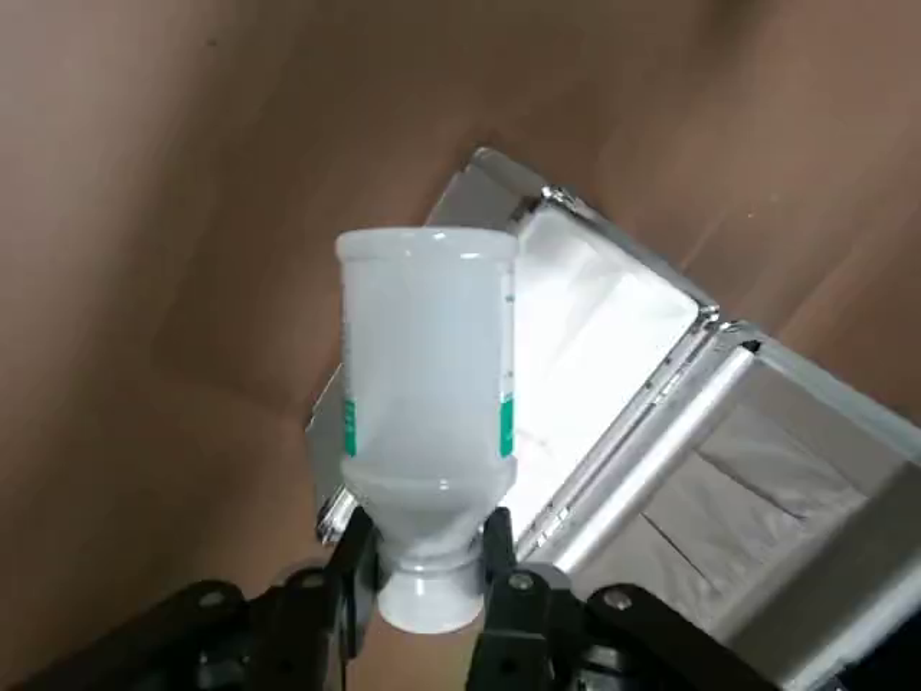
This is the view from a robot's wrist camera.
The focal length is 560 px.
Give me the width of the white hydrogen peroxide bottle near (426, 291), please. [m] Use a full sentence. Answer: The width of the white hydrogen peroxide bottle near (426, 291) is 0.040 m.
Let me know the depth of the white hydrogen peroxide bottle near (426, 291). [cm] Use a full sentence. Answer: Looking through the camera, the white hydrogen peroxide bottle near (426, 291) is about 12.0 cm away.
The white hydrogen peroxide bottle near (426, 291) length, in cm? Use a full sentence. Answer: The longest measurement of the white hydrogen peroxide bottle near (426, 291) is around 9.6 cm.
